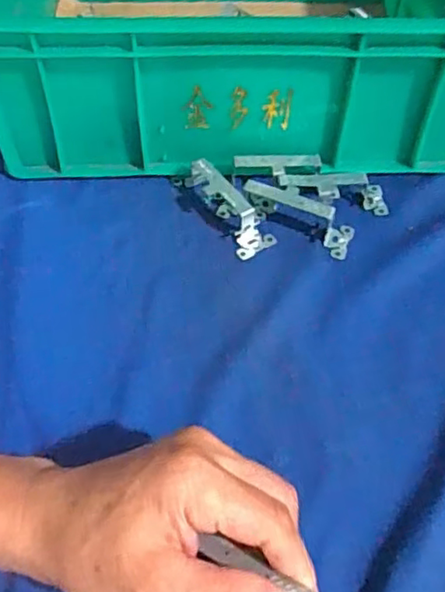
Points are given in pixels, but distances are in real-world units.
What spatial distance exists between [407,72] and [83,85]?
240mm

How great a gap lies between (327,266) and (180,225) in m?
0.118

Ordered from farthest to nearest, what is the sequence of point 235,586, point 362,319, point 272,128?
point 272,128, point 362,319, point 235,586

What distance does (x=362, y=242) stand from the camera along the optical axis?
47.8 cm

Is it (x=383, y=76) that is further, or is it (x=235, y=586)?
(x=383, y=76)

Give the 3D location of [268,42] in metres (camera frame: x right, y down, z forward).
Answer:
(0.032, -0.177, 0.408)

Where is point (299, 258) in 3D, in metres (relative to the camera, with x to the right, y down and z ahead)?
(0.059, -0.030, 0.464)

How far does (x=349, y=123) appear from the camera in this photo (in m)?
0.476

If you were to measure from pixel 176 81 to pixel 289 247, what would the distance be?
150mm

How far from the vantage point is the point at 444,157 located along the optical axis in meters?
0.509

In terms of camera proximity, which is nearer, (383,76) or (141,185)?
(383,76)

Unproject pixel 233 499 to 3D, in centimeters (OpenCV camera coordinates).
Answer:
(0.5, 8.6, 28.0)

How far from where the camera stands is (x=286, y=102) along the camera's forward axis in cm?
45.9

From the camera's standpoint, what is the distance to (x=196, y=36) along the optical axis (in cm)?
40.2

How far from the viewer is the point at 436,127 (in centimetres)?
48.3

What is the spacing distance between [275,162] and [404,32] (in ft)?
0.452

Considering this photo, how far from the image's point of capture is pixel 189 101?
0.453 meters

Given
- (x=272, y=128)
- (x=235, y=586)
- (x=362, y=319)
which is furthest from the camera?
(x=272, y=128)

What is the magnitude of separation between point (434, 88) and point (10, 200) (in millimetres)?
343

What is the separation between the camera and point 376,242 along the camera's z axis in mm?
478

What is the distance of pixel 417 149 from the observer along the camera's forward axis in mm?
502

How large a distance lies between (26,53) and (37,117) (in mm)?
63
